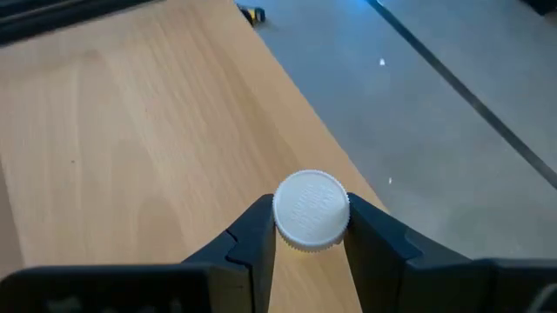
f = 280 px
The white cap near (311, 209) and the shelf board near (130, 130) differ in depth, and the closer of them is the white cap.
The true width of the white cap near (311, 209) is 2.5 cm.
